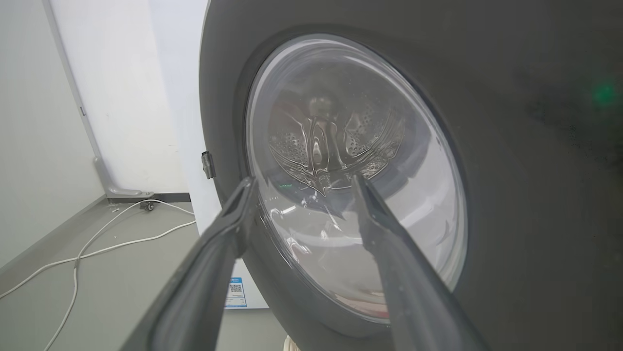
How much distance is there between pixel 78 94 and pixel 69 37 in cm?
21.7

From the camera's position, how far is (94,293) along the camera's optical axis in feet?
2.353

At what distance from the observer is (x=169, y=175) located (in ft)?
3.700

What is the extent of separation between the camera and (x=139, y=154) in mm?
1078

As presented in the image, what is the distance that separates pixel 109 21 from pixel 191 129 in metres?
0.823

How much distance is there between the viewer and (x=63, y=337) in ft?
1.939

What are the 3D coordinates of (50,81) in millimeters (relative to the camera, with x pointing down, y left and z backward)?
(-327, 960, -838)

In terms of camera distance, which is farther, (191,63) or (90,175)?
(90,175)

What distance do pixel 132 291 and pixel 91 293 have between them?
0.431ft

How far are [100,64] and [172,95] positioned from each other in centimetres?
82.8

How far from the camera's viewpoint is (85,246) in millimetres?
906

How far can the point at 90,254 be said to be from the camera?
0.867 metres

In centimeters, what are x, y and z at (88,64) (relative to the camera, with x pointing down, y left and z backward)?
(-41.7, 86.9, -90.7)

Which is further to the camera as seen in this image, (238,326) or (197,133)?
(238,326)

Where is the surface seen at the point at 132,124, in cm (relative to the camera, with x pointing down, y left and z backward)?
(-19.5, 76.5, -101.9)

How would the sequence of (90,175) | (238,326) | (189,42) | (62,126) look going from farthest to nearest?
(90,175), (62,126), (238,326), (189,42)

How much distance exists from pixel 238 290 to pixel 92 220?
3.042ft

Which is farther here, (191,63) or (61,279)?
(61,279)

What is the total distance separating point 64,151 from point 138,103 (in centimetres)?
33.8

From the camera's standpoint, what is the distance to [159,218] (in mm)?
1076

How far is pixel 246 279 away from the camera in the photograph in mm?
581

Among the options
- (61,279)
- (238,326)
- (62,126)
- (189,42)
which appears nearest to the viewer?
(189,42)

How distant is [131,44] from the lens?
2.897ft
